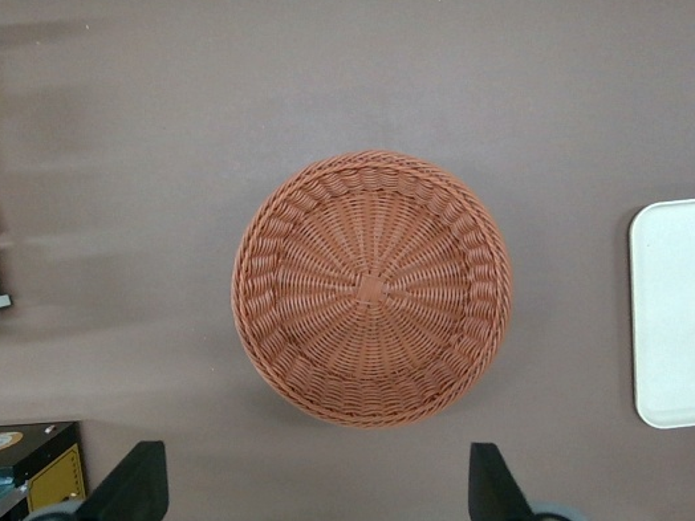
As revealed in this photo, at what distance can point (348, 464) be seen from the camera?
1.994 feet

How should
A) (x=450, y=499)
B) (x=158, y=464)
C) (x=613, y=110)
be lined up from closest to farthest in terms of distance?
(x=158, y=464) → (x=613, y=110) → (x=450, y=499)

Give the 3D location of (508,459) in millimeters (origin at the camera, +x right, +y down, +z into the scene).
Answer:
(194, 239, 601)

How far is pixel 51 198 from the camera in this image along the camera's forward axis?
59.6 centimetres

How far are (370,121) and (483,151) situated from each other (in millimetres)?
130

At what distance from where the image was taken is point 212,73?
580mm

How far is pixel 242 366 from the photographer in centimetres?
60.3

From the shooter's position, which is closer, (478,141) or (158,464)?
(158,464)

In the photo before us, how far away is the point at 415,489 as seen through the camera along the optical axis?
23.91 inches

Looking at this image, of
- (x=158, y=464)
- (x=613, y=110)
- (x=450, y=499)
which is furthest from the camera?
(x=450, y=499)

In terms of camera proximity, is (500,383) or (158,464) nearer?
(158,464)

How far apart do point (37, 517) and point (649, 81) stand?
2.158ft

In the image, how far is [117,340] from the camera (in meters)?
0.60

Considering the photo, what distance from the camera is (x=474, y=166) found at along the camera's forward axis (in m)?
0.58

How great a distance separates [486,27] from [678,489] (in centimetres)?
58.9

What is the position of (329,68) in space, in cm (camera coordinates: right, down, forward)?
(-1.9, -21.1, 57.6)

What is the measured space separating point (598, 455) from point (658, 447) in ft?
0.24

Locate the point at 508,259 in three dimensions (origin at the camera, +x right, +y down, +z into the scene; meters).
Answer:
(0.167, -0.001, 0.528)

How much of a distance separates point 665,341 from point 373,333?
13.42 inches

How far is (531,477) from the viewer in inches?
23.70

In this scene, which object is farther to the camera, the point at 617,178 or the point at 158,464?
the point at 617,178

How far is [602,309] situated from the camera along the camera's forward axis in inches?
23.03

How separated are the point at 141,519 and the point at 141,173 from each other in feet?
1.71
